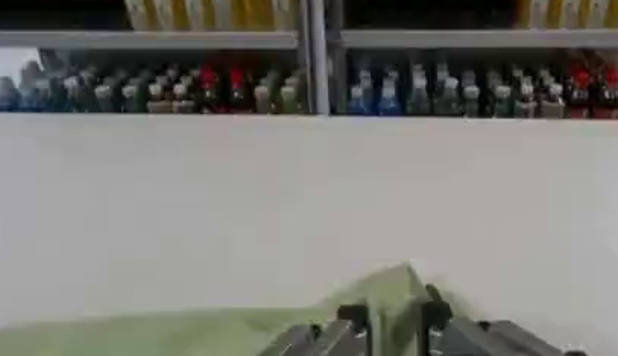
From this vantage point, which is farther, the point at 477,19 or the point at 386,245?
the point at 477,19

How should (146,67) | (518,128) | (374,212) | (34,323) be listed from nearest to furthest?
1. (34,323)
2. (374,212)
3. (518,128)
4. (146,67)

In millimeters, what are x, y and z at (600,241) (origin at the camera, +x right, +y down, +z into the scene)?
(230, 49, 366)

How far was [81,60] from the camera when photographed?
1.625m

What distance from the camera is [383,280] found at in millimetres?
316

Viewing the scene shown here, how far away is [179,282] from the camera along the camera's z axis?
36.7cm

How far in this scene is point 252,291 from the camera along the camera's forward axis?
0.352 meters

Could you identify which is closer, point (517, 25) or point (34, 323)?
point (34, 323)

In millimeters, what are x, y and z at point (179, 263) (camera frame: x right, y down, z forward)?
(-94, 64, 387)

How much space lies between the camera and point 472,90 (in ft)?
4.178

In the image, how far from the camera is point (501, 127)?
56.1 centimetres

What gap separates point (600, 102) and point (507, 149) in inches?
35.64

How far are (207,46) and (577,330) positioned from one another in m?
1.178

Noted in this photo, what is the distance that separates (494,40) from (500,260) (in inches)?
38.15

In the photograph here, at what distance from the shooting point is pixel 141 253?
0.404m

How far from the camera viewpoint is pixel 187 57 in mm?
1577

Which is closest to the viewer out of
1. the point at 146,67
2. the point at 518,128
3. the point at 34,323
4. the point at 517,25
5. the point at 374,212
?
the point at 34,323

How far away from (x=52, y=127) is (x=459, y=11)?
3.154ft

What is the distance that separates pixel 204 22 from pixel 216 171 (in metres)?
0.901

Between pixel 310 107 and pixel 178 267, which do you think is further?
pixel 310 107

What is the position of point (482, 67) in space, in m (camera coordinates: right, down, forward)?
(0.510, -0.324, 1.442)

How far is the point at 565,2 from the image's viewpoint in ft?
3.735

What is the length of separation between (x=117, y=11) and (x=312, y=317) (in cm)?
126.4
